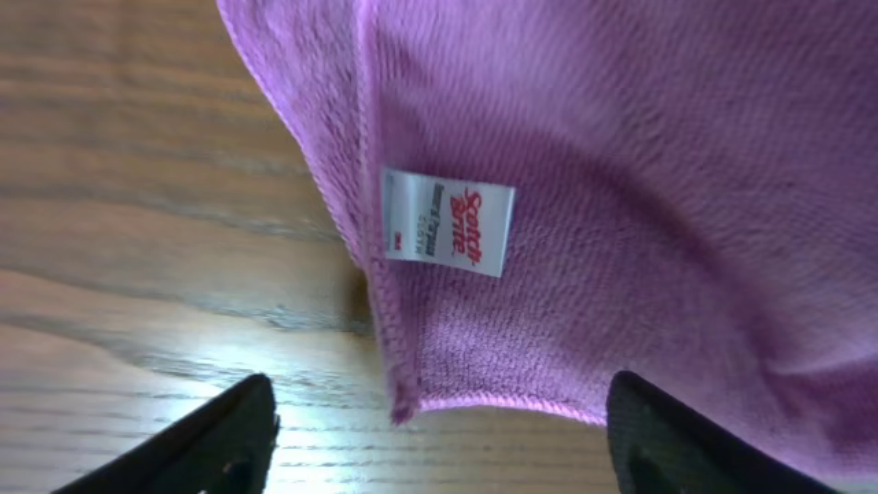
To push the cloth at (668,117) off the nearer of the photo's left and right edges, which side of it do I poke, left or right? left
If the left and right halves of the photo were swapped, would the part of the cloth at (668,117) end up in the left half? yes
